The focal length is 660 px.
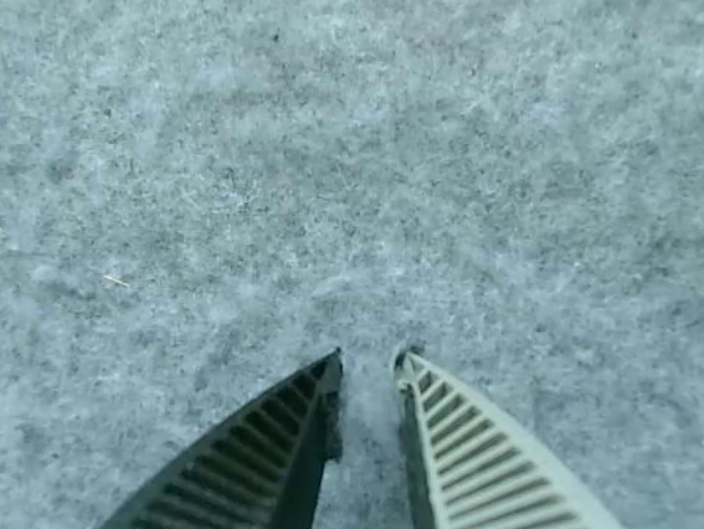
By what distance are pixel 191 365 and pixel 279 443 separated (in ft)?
0.147

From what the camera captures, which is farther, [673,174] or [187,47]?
[187,47]

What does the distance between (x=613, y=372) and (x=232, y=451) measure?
74mm

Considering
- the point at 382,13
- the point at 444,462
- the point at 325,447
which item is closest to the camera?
the point at 444,462

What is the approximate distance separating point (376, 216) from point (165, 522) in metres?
0.074

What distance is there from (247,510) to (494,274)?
68 millimetres

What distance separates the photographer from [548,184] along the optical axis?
0.436ft

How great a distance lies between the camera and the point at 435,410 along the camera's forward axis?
110 millimetres

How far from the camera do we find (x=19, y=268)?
155 millimetres

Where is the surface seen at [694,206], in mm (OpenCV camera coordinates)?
(66, -11, 127)

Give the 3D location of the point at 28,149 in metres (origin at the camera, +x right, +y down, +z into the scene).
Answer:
(-0.076, -0.027, 0.157)

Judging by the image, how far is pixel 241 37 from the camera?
5.85 inches

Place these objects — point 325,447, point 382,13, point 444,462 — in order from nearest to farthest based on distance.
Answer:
1. point 444,462
2. point 325,447
3. point 382,13

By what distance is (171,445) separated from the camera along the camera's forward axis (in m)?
0.145

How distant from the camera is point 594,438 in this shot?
0.128 m

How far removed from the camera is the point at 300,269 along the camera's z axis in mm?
142

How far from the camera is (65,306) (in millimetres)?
152

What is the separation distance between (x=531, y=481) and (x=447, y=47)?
0.089 metres

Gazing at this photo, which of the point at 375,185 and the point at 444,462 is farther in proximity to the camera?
the point at 375,185

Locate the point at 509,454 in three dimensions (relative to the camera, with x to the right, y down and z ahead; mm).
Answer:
(23, 28, 96)

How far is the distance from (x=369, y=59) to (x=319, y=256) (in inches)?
1.71

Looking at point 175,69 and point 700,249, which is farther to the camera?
point 175,69

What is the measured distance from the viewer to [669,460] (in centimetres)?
12.5
